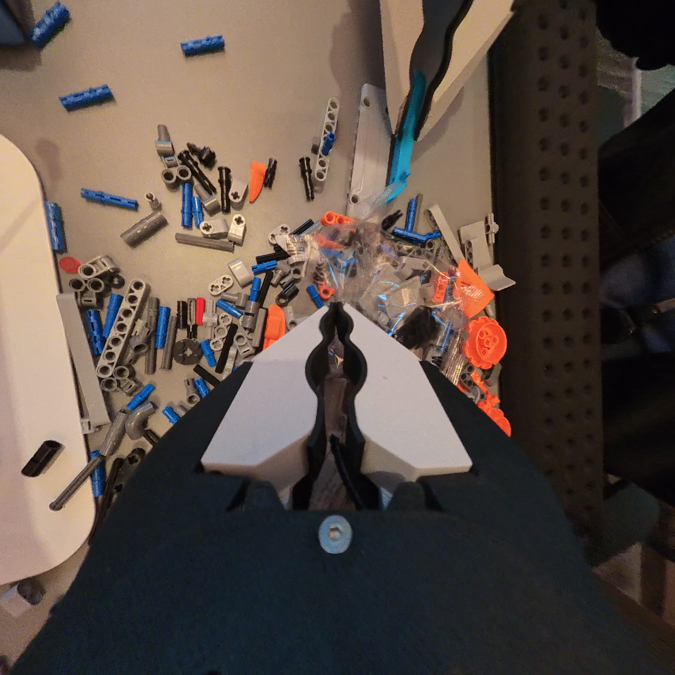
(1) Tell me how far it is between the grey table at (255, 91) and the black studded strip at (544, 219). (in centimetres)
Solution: 22
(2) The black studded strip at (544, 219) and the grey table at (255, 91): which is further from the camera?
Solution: black studded strip
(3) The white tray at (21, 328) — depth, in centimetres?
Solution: 14
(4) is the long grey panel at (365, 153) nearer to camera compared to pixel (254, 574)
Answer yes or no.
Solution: no
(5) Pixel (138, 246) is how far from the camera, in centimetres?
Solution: 16
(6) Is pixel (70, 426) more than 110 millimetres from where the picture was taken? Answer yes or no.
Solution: yes
